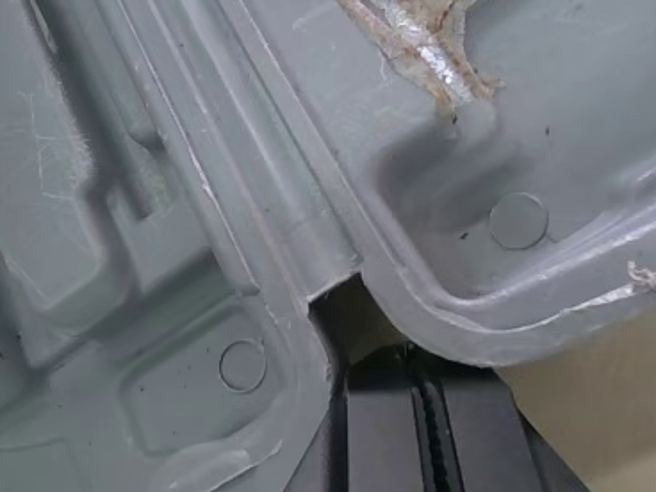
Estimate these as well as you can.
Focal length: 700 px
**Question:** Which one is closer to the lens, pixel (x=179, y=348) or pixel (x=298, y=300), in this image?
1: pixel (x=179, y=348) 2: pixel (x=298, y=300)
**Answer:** 2

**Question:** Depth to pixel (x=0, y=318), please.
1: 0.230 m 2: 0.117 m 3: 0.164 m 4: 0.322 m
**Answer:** 2

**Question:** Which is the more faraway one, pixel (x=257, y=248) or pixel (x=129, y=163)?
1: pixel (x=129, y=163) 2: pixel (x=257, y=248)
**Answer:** 1

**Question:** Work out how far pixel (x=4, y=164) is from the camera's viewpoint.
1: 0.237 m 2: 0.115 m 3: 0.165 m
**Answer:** 2

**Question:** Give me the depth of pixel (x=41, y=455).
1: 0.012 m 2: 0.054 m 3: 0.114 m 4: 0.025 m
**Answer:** 3

